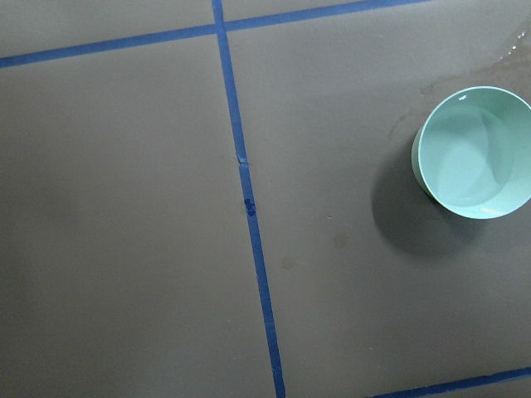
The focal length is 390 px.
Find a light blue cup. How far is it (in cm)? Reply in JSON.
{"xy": [470, 152], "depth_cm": 38.0}
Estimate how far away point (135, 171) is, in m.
0.38
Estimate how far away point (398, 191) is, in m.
0.39
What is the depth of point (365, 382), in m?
0.39
